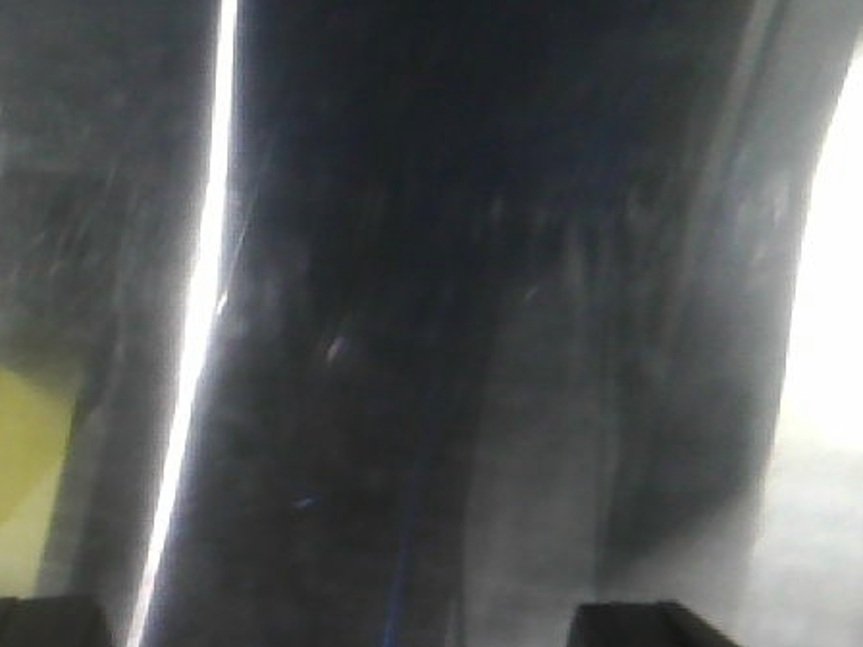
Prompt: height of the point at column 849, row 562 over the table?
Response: 0.0 in.

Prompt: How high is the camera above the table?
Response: 9.7 in.

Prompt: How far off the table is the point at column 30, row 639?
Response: 5.9 in.

